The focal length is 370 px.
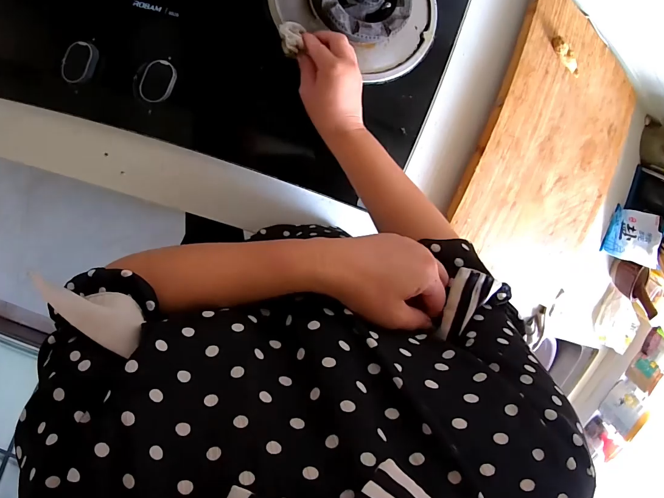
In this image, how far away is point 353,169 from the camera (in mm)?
375

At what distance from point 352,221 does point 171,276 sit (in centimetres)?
29.2

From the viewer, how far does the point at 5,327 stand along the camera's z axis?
106.6cm

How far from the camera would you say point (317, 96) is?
0.364m

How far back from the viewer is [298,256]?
25.6 cm

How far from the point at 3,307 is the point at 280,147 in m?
1.324

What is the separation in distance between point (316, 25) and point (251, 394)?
0.396 meters

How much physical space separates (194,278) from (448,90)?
40.9cm

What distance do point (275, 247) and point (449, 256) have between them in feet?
0.553

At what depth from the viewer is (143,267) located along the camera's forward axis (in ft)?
0.850

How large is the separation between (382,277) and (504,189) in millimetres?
362

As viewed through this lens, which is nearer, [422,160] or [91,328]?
[91,328]

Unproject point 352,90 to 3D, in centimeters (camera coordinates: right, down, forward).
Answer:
(2.7, -16.5, 36.7)

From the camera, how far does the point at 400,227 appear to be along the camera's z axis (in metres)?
0.379

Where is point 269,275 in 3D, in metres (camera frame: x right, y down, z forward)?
(-0.043, 0.019, 0.256)

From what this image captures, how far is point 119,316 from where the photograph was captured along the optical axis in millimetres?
221

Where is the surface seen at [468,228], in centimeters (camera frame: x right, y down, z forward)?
(20.2, -2.9, 52.3)

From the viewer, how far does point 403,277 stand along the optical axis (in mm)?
262

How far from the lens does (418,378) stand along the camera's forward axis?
229mm
